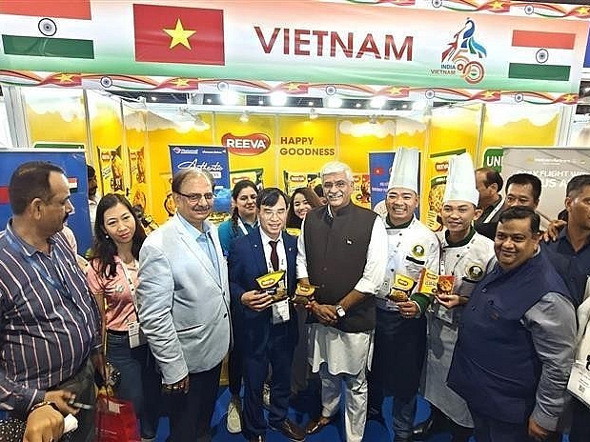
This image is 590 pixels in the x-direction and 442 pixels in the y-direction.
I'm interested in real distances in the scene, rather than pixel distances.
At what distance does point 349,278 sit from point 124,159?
15.9 feet

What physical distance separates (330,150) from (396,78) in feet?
18.6

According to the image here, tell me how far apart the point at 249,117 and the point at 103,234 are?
6049 mm

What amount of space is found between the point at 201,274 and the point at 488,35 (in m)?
2.28

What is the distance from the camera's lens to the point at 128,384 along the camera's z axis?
2.15m

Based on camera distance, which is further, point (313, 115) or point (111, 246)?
point (313, 115)

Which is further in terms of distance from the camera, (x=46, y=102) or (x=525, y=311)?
(x=46, y=102)

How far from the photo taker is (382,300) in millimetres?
2464

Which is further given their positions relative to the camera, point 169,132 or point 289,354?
point 169,132

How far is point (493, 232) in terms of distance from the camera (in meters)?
2.51

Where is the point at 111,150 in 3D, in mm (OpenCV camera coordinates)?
(-2372, -909, 4932)

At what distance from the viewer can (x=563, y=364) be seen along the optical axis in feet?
5.29

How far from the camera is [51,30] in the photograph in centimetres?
207

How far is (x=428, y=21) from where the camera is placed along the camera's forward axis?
7.57 ft

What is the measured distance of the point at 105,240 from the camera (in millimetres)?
2157

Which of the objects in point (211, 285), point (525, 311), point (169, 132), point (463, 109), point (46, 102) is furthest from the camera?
point (169, 132)

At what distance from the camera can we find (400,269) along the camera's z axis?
2417 mm

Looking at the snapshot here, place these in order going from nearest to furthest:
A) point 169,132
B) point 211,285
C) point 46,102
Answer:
point 211,285 < point 46,102 < point 169,132

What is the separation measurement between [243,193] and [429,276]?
61.2 inches

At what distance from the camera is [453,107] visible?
5531mm

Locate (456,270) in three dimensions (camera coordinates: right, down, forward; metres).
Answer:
(0.99, 0.30, 2.29)

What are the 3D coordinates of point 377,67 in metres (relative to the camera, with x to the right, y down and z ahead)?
(0.52, -0.96, 2.34)

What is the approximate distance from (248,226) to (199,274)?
1092mm
